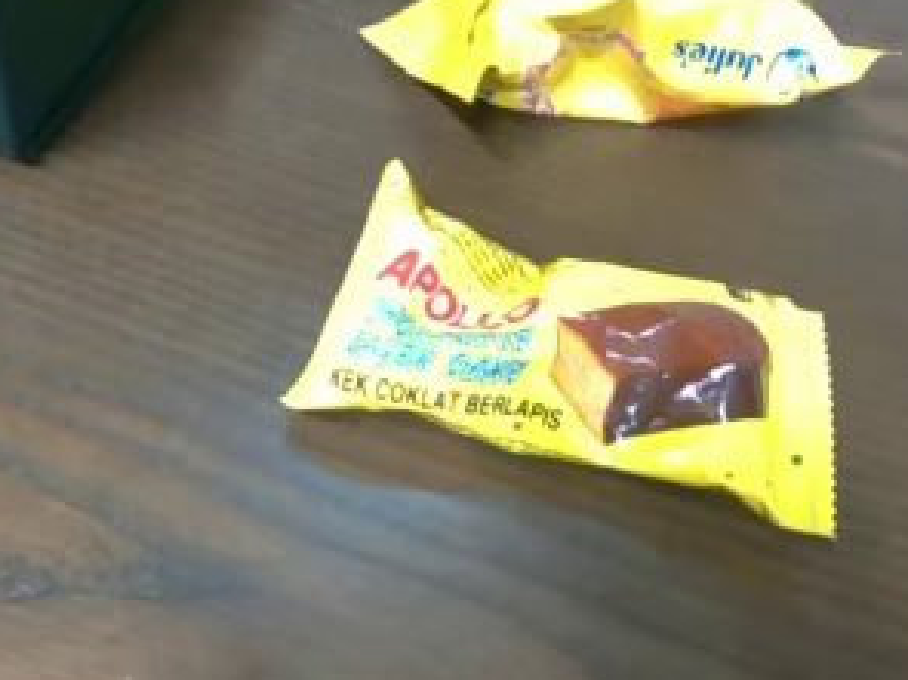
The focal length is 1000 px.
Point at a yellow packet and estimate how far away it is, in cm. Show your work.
Position in the image: (629, 370)
Edge pixels: (343, 284), (828, 402)
Size in the image = sqrt((828 - 343)^2 + (402 - 284)^2) = 499 px
Real size ≈ 10.2 cm
Depth = focal length * real size / size in the image = 1000 * 10.2 / 499 = 20.4 cm
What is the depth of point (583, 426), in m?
0.198
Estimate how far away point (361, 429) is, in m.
0.209
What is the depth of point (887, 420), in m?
0.230
